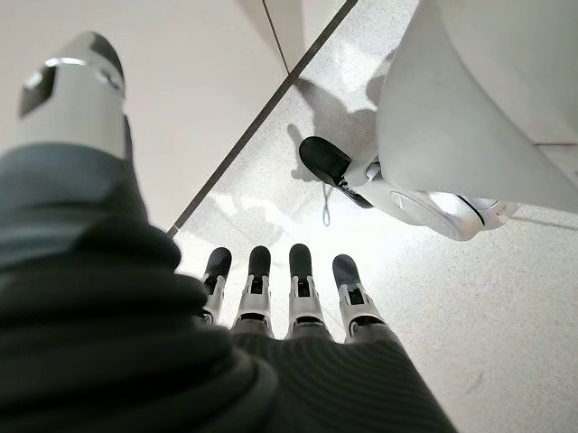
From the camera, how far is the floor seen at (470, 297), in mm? 485
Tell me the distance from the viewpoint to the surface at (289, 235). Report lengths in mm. 545
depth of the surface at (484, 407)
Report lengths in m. 0.492
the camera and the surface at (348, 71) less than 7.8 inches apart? no
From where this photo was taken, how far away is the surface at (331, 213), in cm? 52.1
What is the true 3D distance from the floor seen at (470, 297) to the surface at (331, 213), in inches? 11.3
